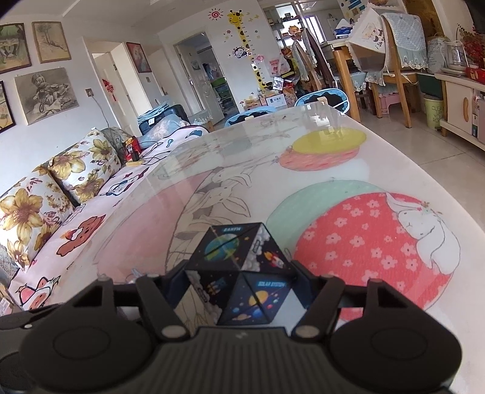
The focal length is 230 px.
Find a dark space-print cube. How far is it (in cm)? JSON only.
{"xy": [241, 277], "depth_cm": 10.2}
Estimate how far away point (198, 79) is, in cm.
351.9
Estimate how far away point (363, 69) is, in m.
1.293
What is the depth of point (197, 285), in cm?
11.1
